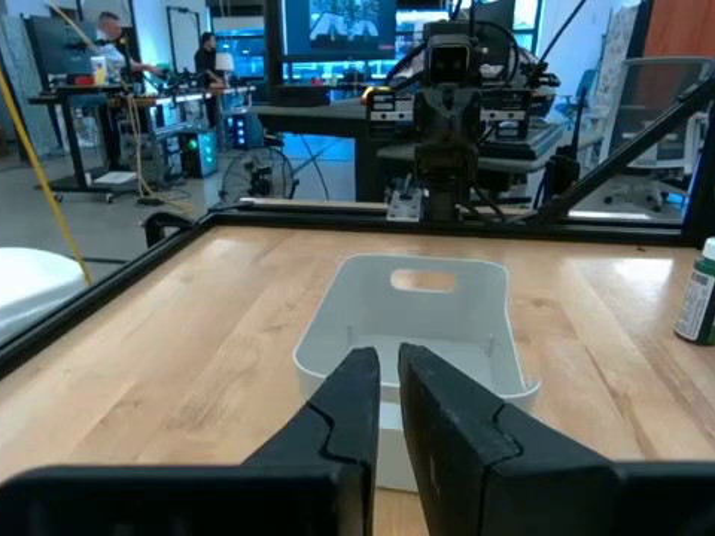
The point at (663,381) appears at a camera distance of 398 millimeters.
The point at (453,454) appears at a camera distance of 71 millimeters.
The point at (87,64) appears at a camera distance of 3831 millimeters.
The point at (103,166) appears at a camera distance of 4344 millimeters.
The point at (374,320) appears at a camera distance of 434 millimeters.
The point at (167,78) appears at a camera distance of 4071 millimeters.
